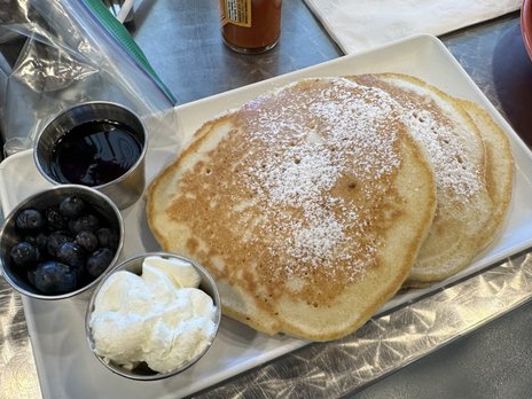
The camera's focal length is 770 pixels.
If I'm looking through this camera, how far away is the pile of blueberry at pixel [63, 245] (millimeters)? Leave out the unit. Answer: 424
In this photo, does the stainless steel cup at pixel [91, 114] lie less than 1000 millimetres from the point the shot was taken from? Return a boolean. Answer: True
Compute the depth of the white rectangular plate at pixel [240, 343] in camera coordinates. Use millimeters. Leave out the unit. Answer: 447
Checking: how far is the golden brown pancake at pixel [300, 206] from my camera right now (millimeters)? Leave out the unit. Answer: 453
So how far away from us is the small metal dish at pixel [141, 366] in this picture (millimeters)? Leave out the unit. Answer: 409
Is the fresh blueberry at pixel [55, 278] less than 200 millimetres from the camera? Return a boolean. Answer: False
